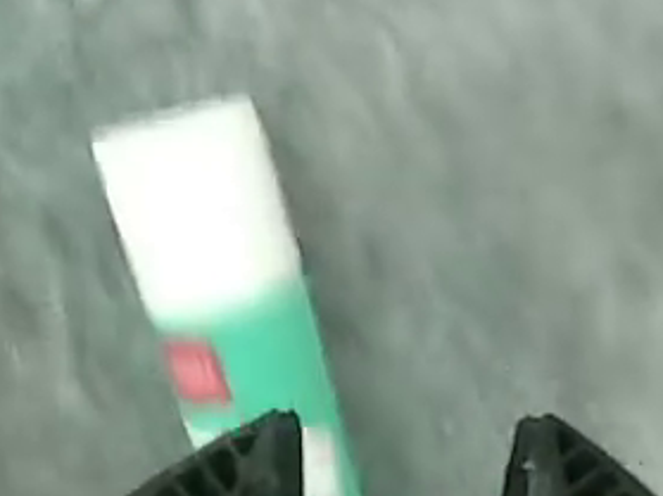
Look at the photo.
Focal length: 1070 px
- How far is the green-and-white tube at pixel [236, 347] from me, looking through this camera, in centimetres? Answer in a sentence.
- The distance from the camera to the green-and-white tube at pixel [236, 347] is 13.3cm.
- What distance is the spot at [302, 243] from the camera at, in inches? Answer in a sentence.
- The spot at [302, 243] has a depth from the camera of 5.6in.
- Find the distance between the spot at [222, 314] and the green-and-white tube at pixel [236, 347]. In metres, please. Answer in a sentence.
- The distance from the spot at [222, 314] to the green-and-white tube at pixel [236, 347] is 0.005m.
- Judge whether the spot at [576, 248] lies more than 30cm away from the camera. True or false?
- false
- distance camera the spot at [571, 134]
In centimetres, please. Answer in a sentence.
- The camera is separated from the spot at [571, 134] by 13.6cm.
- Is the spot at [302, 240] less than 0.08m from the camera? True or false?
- false
